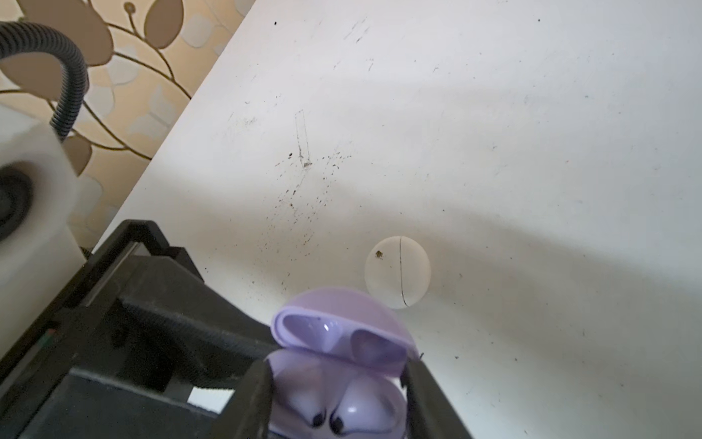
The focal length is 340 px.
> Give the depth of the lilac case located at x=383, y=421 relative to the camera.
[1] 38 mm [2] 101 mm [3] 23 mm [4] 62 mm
2
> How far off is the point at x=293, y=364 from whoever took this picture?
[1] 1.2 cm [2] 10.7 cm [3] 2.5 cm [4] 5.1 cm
2
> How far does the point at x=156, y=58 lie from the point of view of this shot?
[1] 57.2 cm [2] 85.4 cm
1
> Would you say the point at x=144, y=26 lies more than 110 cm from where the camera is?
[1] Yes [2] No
2
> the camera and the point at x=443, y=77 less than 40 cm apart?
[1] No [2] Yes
2
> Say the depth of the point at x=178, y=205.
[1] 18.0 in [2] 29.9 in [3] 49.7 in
1
